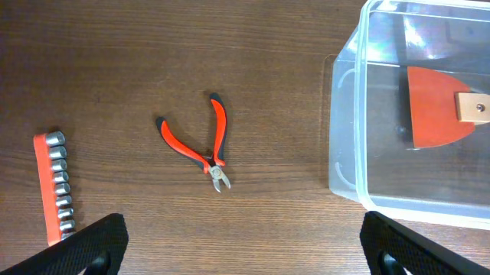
In the pointing direction, the distance still to close between the jaws and the container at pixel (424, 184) is 160 mm.
Relative to the end effector, the orange pliers falls on the left.
The left/right gap between the gripper fingers and the container measures 205 mm right.
